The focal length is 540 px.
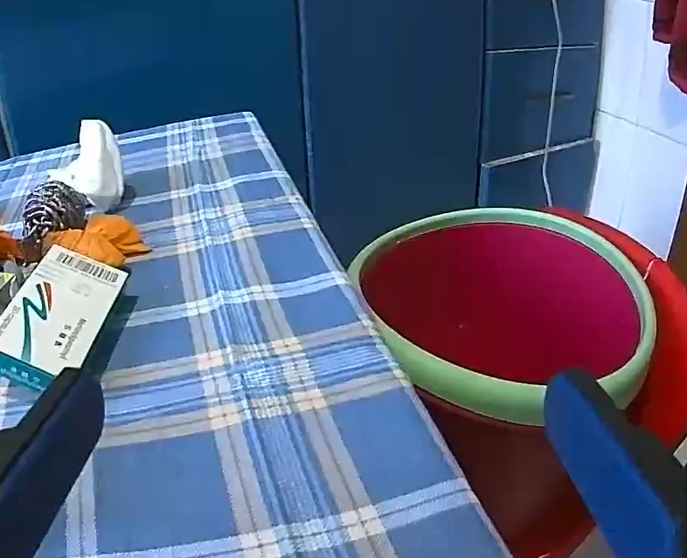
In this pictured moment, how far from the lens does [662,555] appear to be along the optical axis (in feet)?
0.206

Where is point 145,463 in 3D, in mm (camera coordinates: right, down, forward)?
(-81, 79, 204)

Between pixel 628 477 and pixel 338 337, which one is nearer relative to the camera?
pixel 628 477

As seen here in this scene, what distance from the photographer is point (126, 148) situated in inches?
19.58

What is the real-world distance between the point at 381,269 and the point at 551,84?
839mm

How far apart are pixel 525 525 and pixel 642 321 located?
0.680 ft

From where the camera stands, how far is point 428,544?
0.176 meters

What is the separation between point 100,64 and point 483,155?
75.1 centimetres

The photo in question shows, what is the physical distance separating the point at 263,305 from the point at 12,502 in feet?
0.728

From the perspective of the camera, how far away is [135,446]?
0.690ft

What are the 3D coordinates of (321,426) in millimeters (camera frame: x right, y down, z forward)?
(-9, 63, 222)

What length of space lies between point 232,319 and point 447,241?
0.267m

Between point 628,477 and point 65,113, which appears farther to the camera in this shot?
point 65,113

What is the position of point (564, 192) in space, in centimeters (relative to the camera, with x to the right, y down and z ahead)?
(54.6, -20.2, 123.1)

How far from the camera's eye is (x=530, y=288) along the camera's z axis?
1.616ft

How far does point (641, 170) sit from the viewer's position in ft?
3.672

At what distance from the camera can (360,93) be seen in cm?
85.5

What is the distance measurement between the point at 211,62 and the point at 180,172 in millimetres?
359

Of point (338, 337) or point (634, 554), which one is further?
point (338, 337)

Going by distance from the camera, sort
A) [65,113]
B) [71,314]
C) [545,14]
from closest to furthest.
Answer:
[71,314], [65,113], [545,14]

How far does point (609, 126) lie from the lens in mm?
1155

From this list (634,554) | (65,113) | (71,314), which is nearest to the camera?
(634,554)

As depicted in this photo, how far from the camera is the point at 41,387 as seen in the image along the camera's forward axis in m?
0.219
